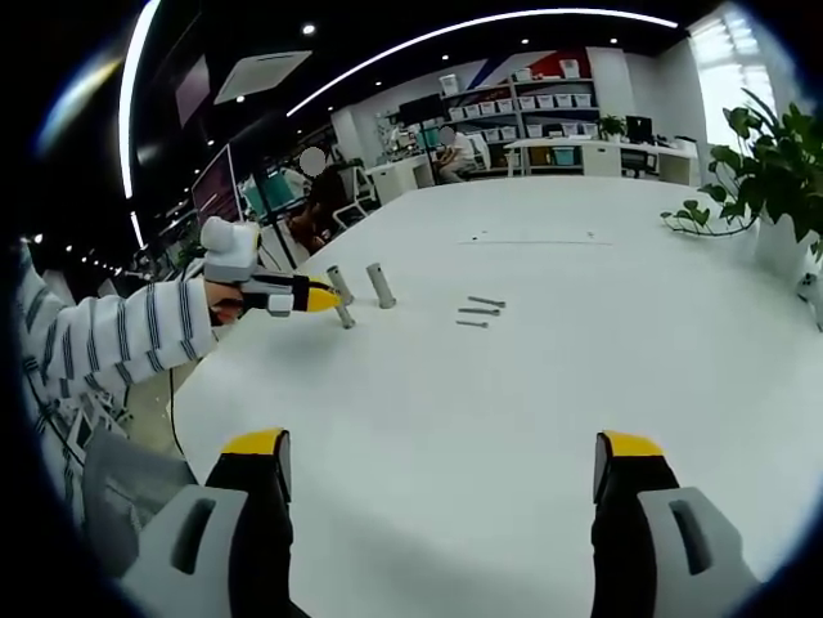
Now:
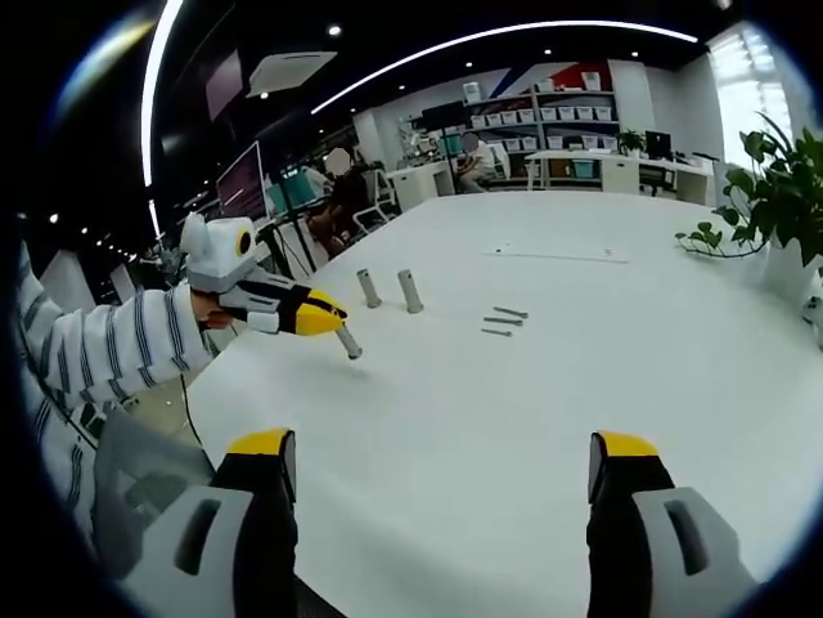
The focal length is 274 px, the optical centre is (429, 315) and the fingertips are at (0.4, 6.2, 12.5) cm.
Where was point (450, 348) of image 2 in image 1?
[425, 342]
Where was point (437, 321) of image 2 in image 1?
[412, 315]
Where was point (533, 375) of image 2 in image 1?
[512, 368]
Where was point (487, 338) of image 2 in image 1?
[464, 330]
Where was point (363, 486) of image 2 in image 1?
[359, 480]
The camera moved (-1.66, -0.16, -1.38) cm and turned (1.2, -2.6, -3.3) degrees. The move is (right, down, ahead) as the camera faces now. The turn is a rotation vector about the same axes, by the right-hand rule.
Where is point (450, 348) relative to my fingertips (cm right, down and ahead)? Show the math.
In image 1: (425, 342)
Lens distortion: small
With the camera's turn undone = (425, 342) rotated by (-1.2, 2.6, 3.3) degrees = (436, 348)
Shift in x = 436 - 450 = -14 px
Pixels from centre = 436 - 429 = 7 px
Depth = (focal length * move right - pixels from centre * move ahead) / shift = (274 * (-1.66) - 7 * (-1.38)) / (-14) = (-454.84 - (-9.66)) / (-14) = -445.18 / (-14) = 31.8 cm
Right of the camera = (x - centre x) * depth / focal length = (450 - 429) * 31.8 / 274 = 2.4 cm
Down from the camera = (y - centre y) * depth / focal length = (348 - 315) * 31.8 / 274 = 3.8 cm
Offset = (right, down, depth) - fingertips = (2.4, 3.8, 31.8) - (0.4, 6.2, 12.5) = (2.0, -2.4, 19.3) cm
Would the fingertips close on that exact spot? no
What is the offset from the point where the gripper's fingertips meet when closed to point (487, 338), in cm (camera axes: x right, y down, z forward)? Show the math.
In image 1: (464, 330)
Lens distortion: too large to triangulate
Estimated depth: about 32.5 cm
Right of the camera: about 7.1 cm
Down from the camera: about 2.8 cm
Offset = (right, down, depth) - fingertips = (7.1, 2.8, 32.5) - (0.4, 6.2, 12.5) = (6.7, -3.4, 20.0) cm
Would the fingertips close on that exact spot? no
